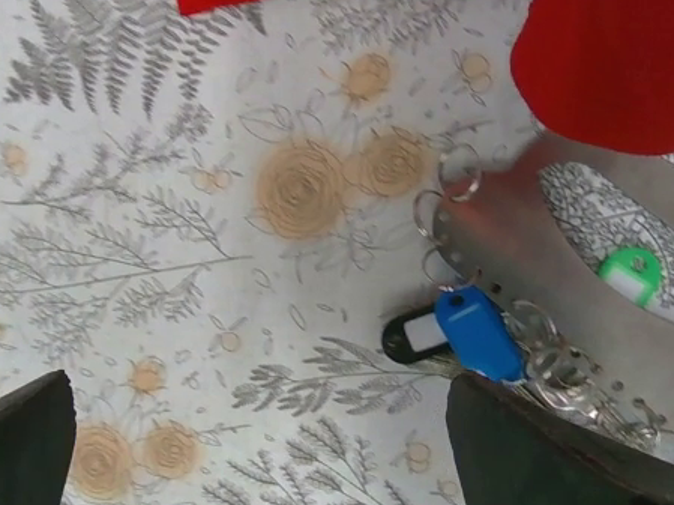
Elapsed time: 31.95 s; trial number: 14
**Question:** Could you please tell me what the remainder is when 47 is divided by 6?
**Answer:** The remainder is 5.

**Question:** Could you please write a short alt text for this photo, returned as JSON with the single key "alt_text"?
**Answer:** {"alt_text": "Colorful key tags and metal rings on a grey metal piece, resting on a floral-patterned surface"}

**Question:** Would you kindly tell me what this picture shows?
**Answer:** It shows a pale surface printed with flowers and leaves, with a grey metal piece, metal rings, blue, black and green tags, and a red object, and dark gripper fingers at the bottom edge.

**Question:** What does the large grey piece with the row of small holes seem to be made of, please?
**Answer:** It seems to be made of metal.

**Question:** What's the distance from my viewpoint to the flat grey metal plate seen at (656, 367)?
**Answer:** 0.258 meters

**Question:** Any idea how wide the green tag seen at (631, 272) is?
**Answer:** 0.024 meters

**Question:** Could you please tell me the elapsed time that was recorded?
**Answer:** The recorded elapsed time is 31.95 s.

